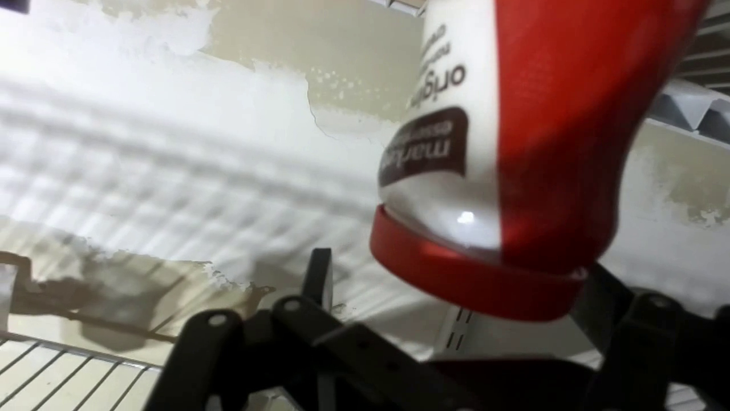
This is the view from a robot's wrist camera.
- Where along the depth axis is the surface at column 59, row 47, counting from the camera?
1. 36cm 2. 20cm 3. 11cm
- 1
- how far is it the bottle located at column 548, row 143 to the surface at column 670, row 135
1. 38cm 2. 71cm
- 1
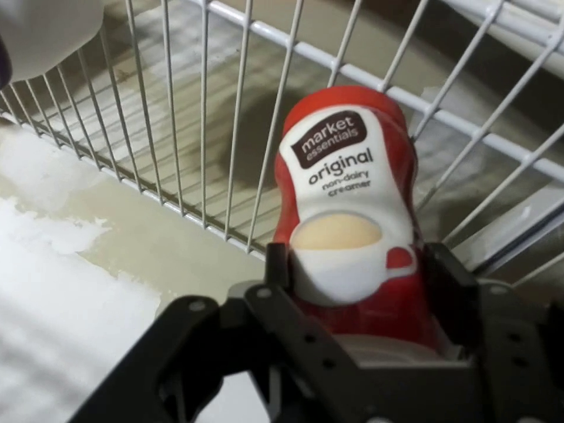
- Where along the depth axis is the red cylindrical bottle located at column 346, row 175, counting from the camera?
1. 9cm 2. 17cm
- 2
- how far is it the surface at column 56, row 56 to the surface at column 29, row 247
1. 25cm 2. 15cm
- 1
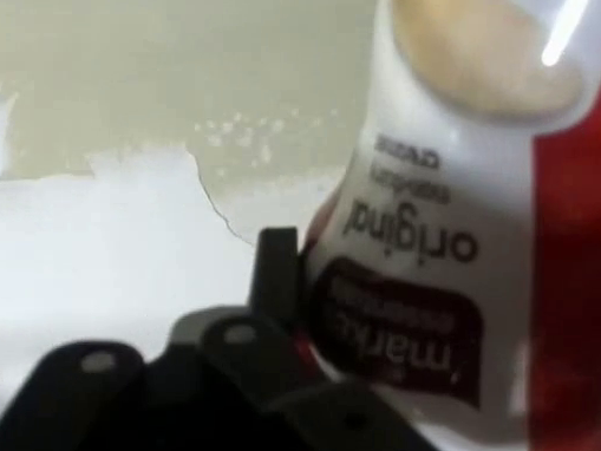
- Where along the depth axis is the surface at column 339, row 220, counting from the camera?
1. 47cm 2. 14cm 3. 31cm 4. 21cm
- 2
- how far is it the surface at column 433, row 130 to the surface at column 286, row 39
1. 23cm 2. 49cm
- 1
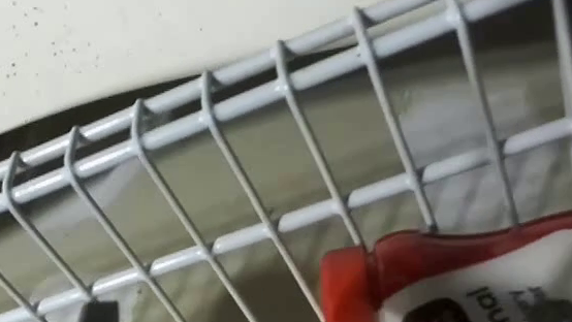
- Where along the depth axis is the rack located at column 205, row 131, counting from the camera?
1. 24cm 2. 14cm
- 1
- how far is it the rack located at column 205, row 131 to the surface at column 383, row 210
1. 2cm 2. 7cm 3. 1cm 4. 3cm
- 2
